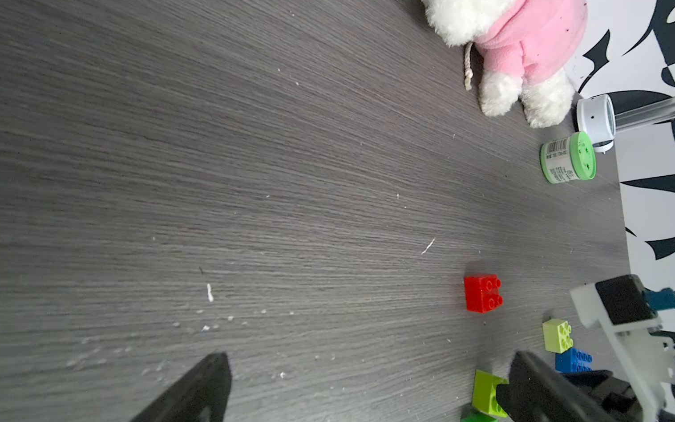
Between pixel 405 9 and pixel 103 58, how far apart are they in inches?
10.46

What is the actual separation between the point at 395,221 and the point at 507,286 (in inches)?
7.42

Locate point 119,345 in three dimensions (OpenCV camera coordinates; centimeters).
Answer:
(-10.6, 6.1, 15.8)

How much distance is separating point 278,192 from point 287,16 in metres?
0.128

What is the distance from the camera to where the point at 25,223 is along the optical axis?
0.146 metres

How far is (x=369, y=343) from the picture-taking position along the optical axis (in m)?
0.233

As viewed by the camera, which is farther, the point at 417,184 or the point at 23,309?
the point at 417,184

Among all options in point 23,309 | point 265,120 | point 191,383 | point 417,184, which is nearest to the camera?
point 191,383

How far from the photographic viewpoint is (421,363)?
25.8 cm

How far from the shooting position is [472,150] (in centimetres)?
33.7

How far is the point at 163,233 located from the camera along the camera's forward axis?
172 millimetres

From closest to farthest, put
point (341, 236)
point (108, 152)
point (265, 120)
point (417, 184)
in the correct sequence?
point (108, 152) → point (265, 120) → point (341, 236) → point (417, 184)

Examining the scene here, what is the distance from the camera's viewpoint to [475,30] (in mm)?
276

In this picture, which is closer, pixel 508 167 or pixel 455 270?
pixel 455 270

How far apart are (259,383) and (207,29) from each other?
21.0cm

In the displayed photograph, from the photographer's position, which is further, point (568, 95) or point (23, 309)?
point (568, 95)

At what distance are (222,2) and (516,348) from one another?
1.394ft

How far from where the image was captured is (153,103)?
0.176 meters

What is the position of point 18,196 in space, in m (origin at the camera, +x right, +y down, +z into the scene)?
(-0.141, -0.006, 0.146)

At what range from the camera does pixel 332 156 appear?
0.768ft

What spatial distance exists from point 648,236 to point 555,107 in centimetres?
52.2

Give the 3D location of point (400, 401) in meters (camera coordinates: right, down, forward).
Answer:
(0.052, 0.144, 0.242)

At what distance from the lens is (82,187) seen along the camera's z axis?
157 millimetres
